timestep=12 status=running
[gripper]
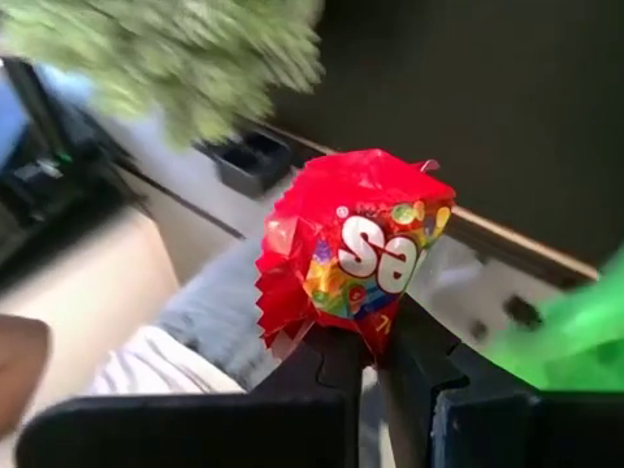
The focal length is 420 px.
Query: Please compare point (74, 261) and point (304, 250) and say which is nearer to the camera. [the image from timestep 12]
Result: point (304, 250)
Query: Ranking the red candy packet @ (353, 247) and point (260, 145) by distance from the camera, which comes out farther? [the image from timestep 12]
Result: point (260, 145)
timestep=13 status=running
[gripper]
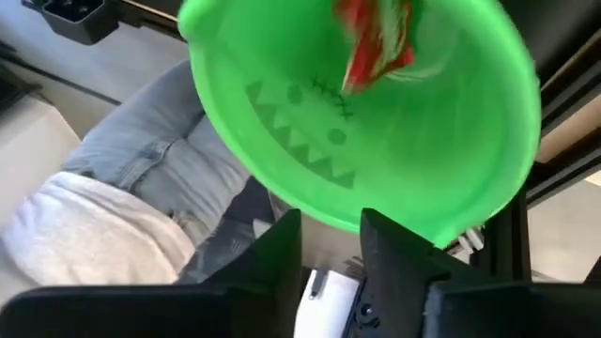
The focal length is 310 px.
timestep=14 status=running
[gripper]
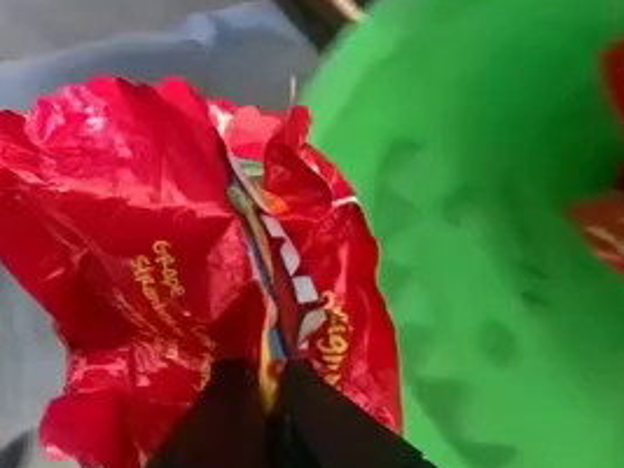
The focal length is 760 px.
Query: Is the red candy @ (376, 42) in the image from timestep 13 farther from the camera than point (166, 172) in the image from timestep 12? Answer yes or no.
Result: no
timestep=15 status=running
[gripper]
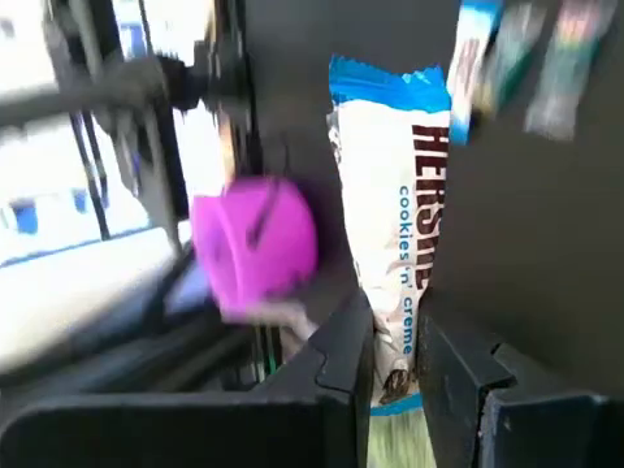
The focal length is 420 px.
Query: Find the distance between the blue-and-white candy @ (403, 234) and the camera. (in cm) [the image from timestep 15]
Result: roughly 8.1 cm
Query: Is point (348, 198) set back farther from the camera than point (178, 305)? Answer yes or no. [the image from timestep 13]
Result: yes
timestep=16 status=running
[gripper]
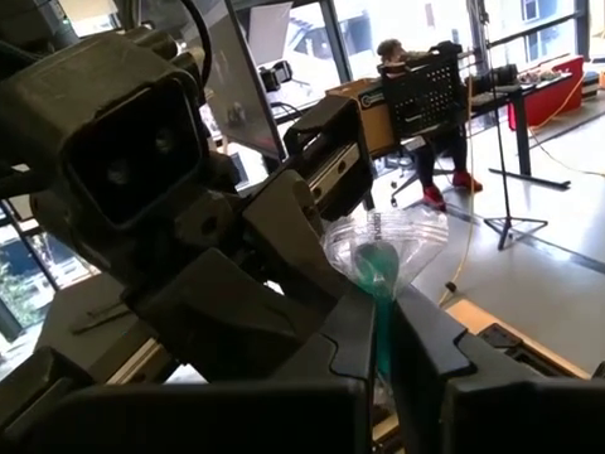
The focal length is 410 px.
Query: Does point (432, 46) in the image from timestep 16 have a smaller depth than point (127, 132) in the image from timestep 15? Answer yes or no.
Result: no
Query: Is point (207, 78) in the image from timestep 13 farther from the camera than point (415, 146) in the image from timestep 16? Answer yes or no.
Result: no
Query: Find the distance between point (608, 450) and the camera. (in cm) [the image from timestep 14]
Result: roughly 22.7 cm
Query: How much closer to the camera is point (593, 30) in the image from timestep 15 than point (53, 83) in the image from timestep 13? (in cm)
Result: 192.5 cm
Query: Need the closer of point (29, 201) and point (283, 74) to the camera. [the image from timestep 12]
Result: point (283, 74)
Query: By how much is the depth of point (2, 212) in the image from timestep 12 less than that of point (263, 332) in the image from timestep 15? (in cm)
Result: 24.7 cm
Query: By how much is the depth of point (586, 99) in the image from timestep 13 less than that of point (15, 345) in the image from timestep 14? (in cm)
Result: 40.0 cm
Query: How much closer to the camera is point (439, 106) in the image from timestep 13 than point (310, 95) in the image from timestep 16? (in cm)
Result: 334.1 cm
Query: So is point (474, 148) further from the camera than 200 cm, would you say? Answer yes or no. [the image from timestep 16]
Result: yes
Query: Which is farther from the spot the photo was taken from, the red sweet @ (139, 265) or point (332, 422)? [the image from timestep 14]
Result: the red sweet @ (139, 265)
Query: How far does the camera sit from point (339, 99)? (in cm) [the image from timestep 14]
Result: roughly 16.9 cm
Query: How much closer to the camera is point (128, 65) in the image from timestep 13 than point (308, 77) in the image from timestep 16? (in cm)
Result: 187.0 cm
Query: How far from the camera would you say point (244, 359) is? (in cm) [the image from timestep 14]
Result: roughly 10.4 cm
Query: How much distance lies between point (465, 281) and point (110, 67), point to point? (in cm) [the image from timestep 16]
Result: roughly 235.8 cm
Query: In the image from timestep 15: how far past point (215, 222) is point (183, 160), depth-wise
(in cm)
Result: roughly 40.4 cm
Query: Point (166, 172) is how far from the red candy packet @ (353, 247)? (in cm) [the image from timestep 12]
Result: roughly 250.5 cm
